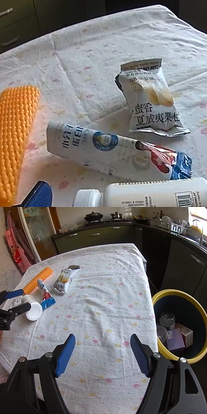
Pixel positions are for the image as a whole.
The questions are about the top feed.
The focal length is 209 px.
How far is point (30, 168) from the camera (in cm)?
17.4
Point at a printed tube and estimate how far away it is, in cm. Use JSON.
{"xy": [115, 150], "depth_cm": 15.9}
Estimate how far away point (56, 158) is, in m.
0.182
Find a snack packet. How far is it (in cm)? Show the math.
Location: (152, 103)
Endpoints: (128, 106), (170, 93)
Size in the image = √((170 - 128)² + (106 - 93)²) = 44 px
Actual size ≈ 4.4 cm
Distance from the camera = focal length × actual size / size in the image = 209 × 4.4 / 44 = 20.9 cm
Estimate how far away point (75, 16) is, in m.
1.400
